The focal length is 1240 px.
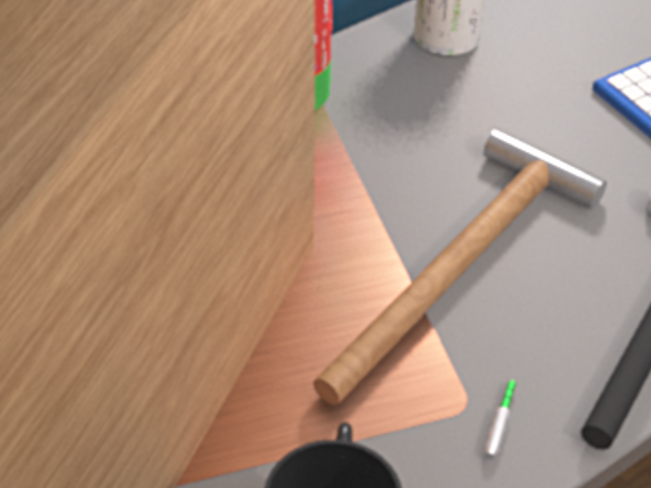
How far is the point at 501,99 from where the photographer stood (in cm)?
117.8

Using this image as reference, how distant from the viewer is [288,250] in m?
0.97

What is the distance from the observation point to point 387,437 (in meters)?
0.90

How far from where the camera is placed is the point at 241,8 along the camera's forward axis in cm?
74.3

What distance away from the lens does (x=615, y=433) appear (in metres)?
0.88

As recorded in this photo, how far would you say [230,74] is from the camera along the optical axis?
0.76 meters

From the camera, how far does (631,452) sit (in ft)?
2.95
